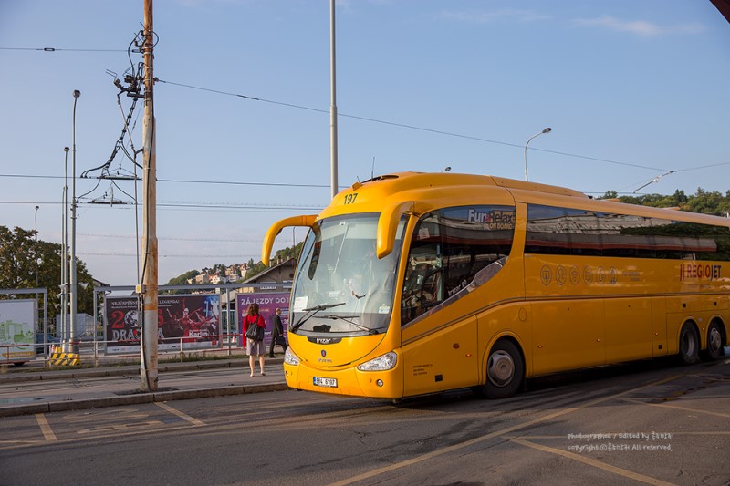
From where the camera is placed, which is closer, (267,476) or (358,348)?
(267,476)

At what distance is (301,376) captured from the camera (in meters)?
10.7

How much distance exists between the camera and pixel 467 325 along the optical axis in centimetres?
1067

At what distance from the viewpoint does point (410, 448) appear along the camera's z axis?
7840 mm

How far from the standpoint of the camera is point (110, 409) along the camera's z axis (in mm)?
11875

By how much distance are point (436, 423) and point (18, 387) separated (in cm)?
1366

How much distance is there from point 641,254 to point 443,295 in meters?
6.68

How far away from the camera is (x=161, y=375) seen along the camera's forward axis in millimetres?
20125

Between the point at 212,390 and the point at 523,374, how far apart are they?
596cm

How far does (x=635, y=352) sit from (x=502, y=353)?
4.67 meters

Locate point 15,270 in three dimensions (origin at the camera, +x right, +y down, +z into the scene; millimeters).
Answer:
(-27203, 2134, 53000)

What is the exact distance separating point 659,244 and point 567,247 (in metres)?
3.90

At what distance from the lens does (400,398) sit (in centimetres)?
977

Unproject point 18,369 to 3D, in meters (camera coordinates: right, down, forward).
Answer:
(-12.67, 4.64, 24.88)

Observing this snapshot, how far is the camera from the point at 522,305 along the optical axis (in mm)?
11797

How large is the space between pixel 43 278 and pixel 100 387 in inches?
1776

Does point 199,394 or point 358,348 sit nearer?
point 358,348

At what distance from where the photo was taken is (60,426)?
10164 mm

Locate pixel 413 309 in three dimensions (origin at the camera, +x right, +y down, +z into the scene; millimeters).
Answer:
(716, 977, 9977)

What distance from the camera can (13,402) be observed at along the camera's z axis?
491 inches

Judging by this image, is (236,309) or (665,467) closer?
(665,467)

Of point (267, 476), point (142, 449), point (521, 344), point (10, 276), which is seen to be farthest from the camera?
point (10, 276)

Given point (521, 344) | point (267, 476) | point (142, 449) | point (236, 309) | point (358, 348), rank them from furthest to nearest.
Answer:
1. point (236, 309)
2. point (521, 344)
3. point (358, 348)
4. point (142, 449)
5. point (267, 476)
